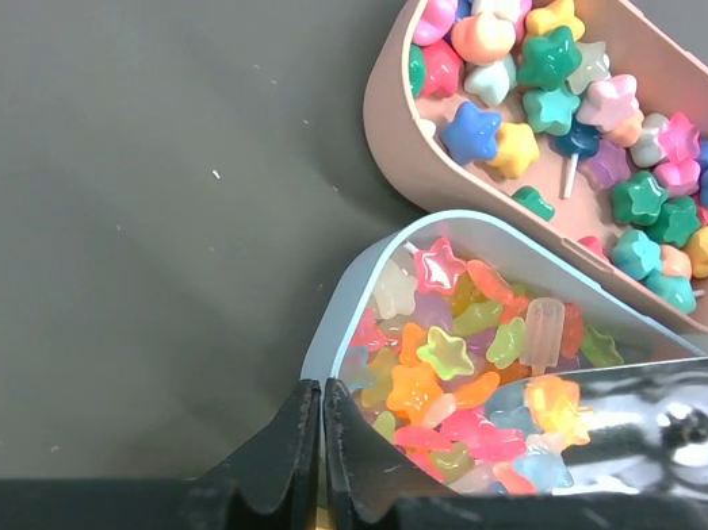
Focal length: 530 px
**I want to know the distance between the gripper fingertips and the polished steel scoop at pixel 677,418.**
Approx. 14.0 cm.

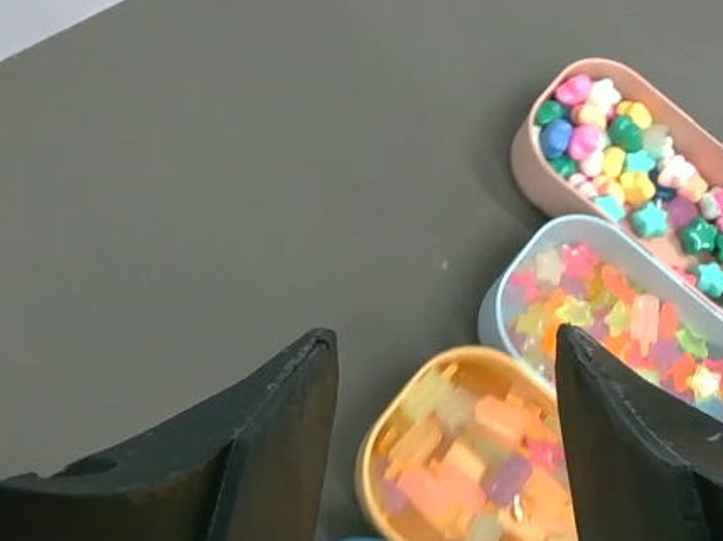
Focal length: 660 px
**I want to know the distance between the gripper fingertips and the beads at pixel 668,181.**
Approx. 31.3 cm.

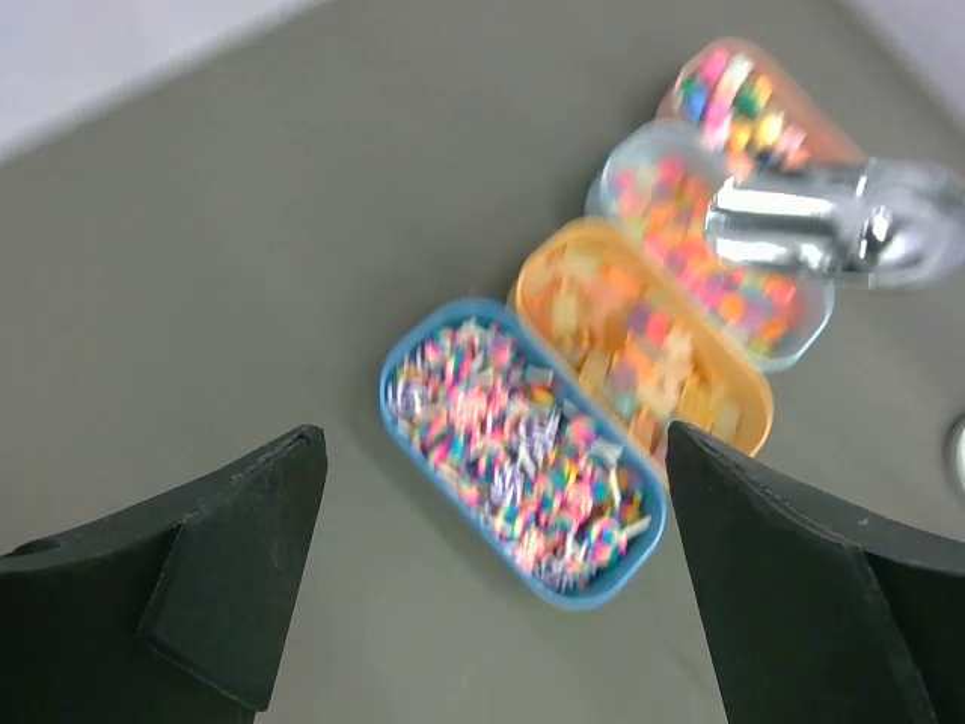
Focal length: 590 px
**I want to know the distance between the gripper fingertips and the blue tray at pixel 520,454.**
Approx. 21.4 cm.

